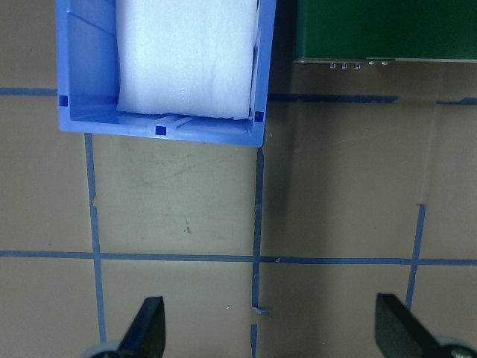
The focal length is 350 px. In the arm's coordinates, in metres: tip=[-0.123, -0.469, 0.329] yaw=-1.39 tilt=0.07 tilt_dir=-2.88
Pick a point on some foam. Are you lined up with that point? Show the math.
Foam: pixel (186, 50)
Going straight down, the gripper lands at: (249, 176)
Offset right in the picture ≈ -0.075 m
Offset up in the picture ≈ 0.165 m
Picture right, in the arm's axes = (cos(yaw), sin(yaw)) = (cos(-1.39), sin(-1.39)) = (0.180, -0.984)
Picture up, in the arm's axes = (-sin(yaw), cos(yaw)) = (0.984, 0.180)
Move = offset right × picture right + offset up × picture up = -0.075 × (0.180, -0.984) + 0.165 × (0.984, 0.180) = (0.149, 0.103) m
Goal = tip + move = (-0.123, -0.469) + (0.149, 0.103) = (0.026, -0.366) m
Distance to move = √(0.149² + 0.103²) = 0.181 m
Lined up (within 0.02 m)? 0.181 ≥ 0.02, so no
